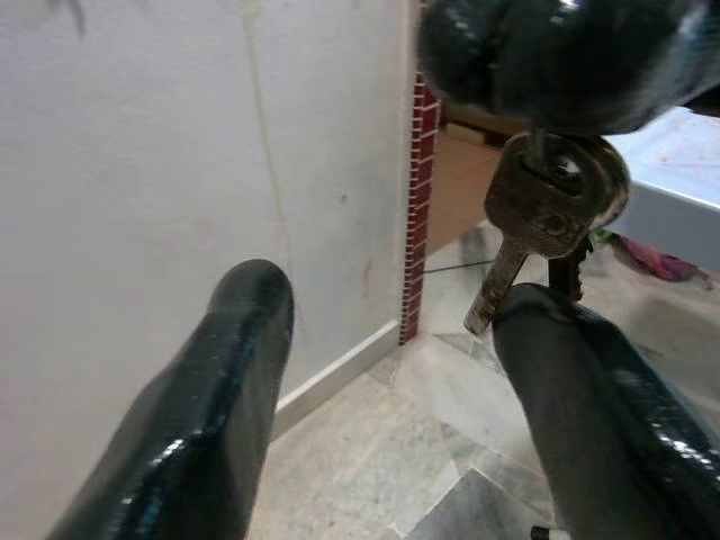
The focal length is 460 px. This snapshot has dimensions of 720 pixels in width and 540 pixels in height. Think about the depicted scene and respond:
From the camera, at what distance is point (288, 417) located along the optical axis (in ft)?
3.196

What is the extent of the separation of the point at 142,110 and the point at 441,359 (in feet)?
2.865

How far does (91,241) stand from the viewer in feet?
1.751

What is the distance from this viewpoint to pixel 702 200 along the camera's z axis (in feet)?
1.015

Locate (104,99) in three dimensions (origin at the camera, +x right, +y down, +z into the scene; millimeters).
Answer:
(-276, -187, 478)

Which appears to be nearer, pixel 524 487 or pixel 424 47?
pixel 424 47

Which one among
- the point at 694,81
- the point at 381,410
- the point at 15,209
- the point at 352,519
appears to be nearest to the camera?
the point at 694,81

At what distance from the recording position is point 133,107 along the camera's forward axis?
1.646ft

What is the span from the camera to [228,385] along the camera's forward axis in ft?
0.208

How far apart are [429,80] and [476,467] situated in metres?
0.988

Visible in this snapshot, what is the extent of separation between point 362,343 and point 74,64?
2.584ft

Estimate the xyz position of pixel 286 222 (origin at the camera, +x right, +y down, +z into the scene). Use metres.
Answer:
(-0.127, -0.086, 0.747)

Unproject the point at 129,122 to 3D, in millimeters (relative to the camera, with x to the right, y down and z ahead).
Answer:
(-262, -172, 506)

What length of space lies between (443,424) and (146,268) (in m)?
0.705

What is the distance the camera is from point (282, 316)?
0.091 m

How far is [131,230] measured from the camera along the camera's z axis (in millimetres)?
562

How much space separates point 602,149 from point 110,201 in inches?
22.29

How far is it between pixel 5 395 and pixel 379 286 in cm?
68.3

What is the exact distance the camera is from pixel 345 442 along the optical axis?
0.970 meters

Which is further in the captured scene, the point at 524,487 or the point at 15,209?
the point at 524,487

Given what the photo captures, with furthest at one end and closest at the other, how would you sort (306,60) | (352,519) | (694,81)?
(352,519)
(306,60)
(694,81)

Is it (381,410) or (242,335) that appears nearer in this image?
(242,335)

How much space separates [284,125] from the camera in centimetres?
66.0
